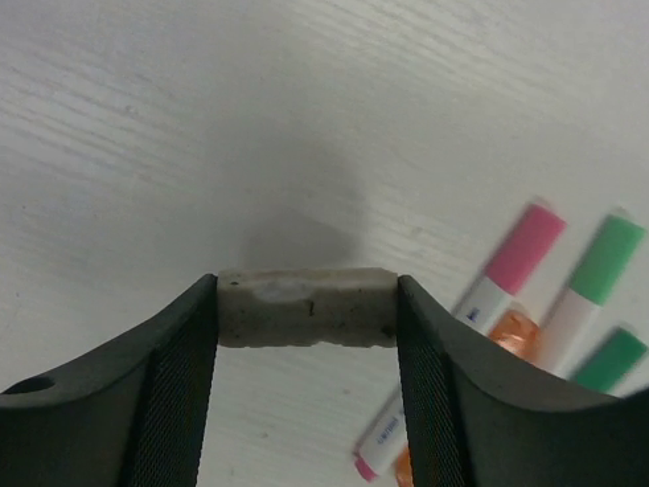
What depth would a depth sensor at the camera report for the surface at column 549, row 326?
About 19.1 cm

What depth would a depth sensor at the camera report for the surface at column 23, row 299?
About 16.8 cm

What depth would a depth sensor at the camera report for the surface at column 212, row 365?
About 13.6 cm

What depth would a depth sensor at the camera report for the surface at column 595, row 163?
About 17.2 cm

